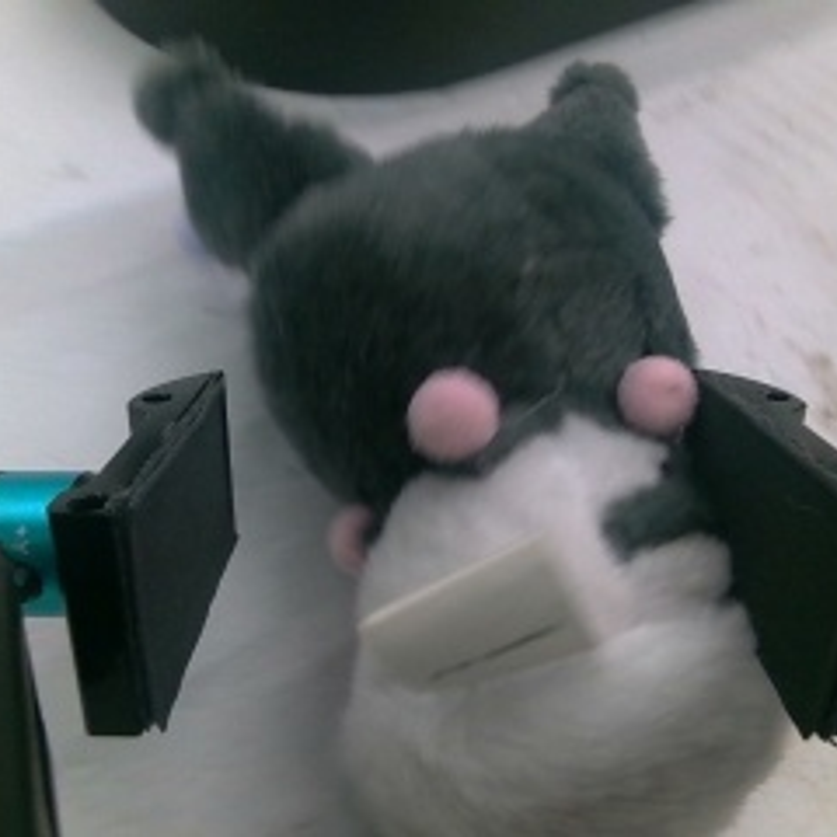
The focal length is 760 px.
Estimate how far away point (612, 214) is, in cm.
9.3
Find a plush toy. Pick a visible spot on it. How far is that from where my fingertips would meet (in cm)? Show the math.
Where the fingertips would meet: at (451, 468), depth ≈ 11.4 cm
Plush toy: at (476, 347), depth ≈ 8.5 cm
Ahead = object depth − fingertip depth = 8.5 − 11.4 = -2.9 cm
Right of the fingertips ≈ 0.0 cm
Down from the fingertips ≈ -1.5 cm
Distance = √(ahead² + right² + down²) = √((-2.9)² + 0.0² + (-1.5)²) = 3.3 cm
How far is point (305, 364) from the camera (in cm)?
9.0
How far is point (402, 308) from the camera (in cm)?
8.5
